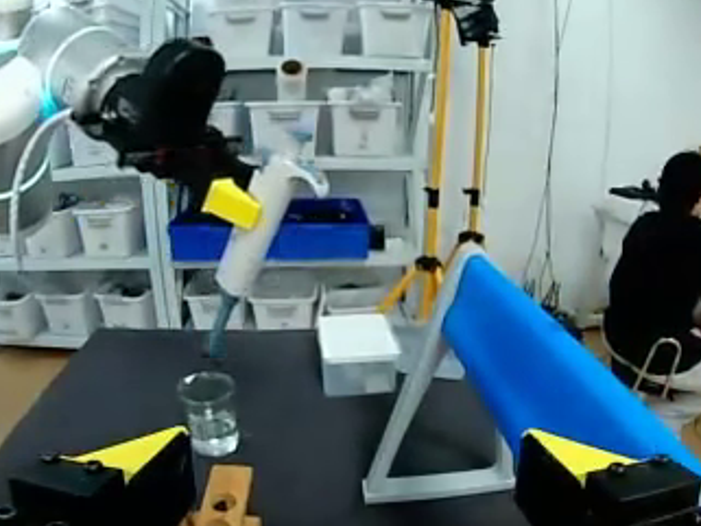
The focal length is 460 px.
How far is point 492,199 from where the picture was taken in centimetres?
247.9

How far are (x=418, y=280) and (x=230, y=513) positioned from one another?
1.74m

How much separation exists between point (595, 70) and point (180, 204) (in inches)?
96.59

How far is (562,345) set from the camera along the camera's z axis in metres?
0.21

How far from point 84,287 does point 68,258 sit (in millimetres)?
358

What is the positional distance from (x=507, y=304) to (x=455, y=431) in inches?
12.90

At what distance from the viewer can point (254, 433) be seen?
537 mm

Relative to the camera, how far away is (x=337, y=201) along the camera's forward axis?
2347mm

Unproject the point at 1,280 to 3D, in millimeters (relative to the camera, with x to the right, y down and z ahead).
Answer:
(-2088, 90, 2174)

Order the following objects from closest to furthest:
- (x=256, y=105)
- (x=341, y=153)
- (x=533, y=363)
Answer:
(x=533, y=363) → (x=256, y=105) → (x=341, y=153)

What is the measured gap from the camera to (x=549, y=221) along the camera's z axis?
2524 mm

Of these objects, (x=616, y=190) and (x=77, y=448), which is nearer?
(x=77, y=448)

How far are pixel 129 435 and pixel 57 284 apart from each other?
213.2cm

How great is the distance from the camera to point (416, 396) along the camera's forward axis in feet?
1.29

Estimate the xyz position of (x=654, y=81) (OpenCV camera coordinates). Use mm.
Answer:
(1952, -1187, 2340)

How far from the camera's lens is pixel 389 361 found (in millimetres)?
611

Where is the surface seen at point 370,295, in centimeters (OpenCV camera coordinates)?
(9.6, 16.0, 226.8)

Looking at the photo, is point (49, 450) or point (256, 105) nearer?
point (49, 450)

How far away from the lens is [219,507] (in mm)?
335

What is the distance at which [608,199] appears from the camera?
2.13 m

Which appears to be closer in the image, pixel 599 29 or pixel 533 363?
pixel 533 363

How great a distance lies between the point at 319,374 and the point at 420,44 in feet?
5.06

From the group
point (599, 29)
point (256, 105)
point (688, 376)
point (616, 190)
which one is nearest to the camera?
point (688, 376)
